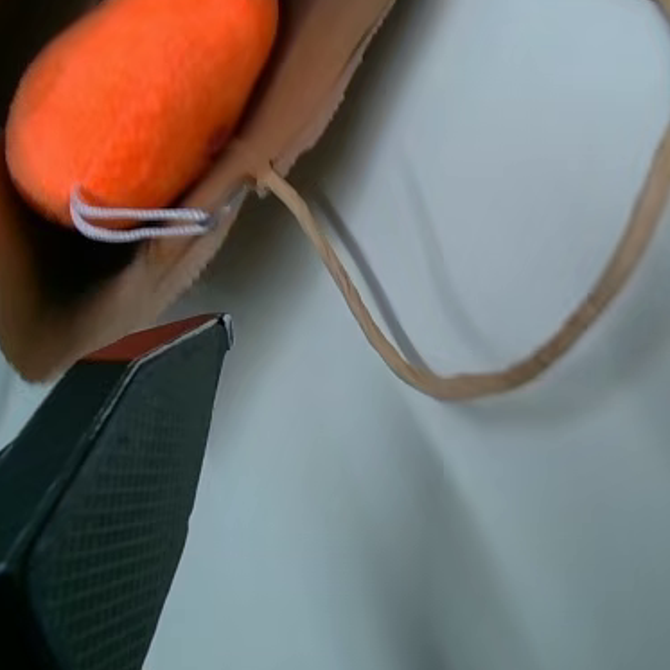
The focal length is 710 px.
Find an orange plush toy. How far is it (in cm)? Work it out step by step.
Location: (126, 106)
Edge pixels: (91, 12), (214, 152)
Span in pixels = sqrt((214 - 91)**2 + (152 - 12)**2) = 186 px
Real span ~ 4.3 cm
Depth = focal length * real span / span in pixels = 710 * 4.3 / 186 = 16.4 cm
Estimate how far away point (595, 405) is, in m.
0.12
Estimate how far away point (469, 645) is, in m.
0.12
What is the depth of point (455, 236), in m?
0.14
